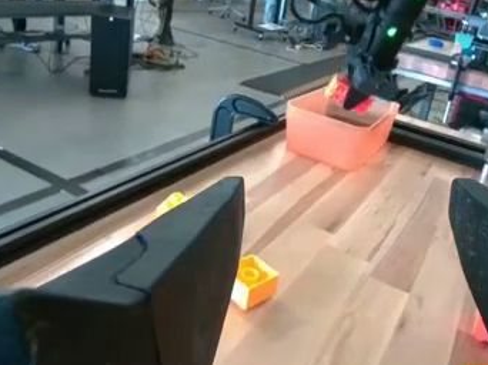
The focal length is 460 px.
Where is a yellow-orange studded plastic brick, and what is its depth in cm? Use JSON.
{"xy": [258, 278], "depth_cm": 36.2}
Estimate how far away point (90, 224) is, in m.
0.42
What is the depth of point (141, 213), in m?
0.45
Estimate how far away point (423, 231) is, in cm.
51.1
